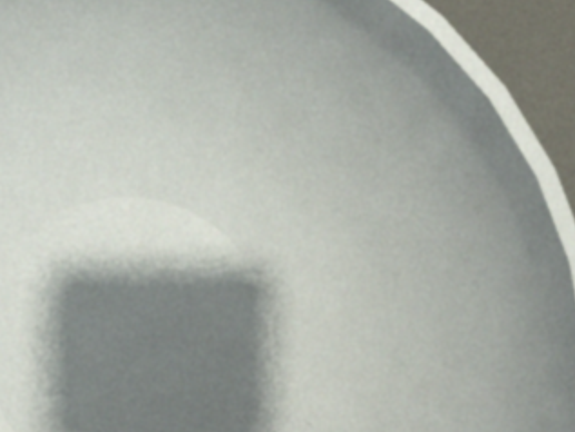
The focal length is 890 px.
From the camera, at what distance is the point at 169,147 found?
0.203 meters

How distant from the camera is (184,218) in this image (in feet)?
0.674

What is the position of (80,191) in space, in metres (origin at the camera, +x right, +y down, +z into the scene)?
(-0.048, -0.006, 0.204)

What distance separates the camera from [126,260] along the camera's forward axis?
20.5cm

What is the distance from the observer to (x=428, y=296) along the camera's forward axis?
0.615 ft

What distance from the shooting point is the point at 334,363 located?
20.4cm

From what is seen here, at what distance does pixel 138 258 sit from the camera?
8.07 inches

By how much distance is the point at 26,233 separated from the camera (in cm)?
20.4

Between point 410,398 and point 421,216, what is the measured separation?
0.039m

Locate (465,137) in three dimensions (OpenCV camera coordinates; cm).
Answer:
(3.1, -1.4, 16.3)

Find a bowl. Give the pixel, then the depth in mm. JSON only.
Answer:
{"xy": [97, 265], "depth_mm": 205}

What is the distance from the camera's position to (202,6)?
0.176 metres
